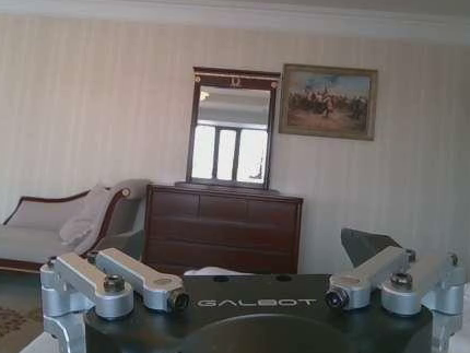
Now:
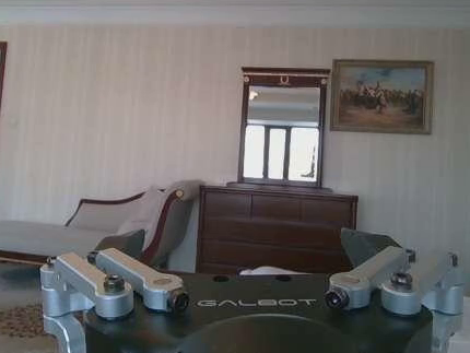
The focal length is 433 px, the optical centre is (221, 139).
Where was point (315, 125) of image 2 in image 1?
[264, 127]
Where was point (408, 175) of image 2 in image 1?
[351, 178]
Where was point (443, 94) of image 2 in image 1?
[385, 102]
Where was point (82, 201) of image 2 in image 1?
[22, 199]
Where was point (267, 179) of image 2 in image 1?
[215, 180]
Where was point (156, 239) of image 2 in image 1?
[101, 239]
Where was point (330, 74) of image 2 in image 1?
[280, 78]
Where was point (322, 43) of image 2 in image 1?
[274, 47]
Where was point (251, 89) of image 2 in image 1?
[202, 89]
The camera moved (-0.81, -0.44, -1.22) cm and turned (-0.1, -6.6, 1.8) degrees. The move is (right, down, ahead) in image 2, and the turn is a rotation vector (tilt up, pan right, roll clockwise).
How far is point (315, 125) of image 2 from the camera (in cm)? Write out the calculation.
In image 1: (264, 127)
Lens distortion: small
With the camera's turn undone = (264, 127) rotated by (0.1, 6.6, -1.8) degrees = (315, 124)
Parallax in y = 124 - 125 = -1 px, too small to triangulate
Depth by eye: about 362.4 cm
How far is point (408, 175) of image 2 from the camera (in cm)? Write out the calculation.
In image 1: (351, 178)
Lens distortion: small
With the camera's turn undone = (351, 178) rotated by (0.1, 6.6, -1.8) degrees = (409, 174)
Parallax in x = 409 - 408 = 1 px, too small to triangulate
Depth by eye: about 351.0 cm
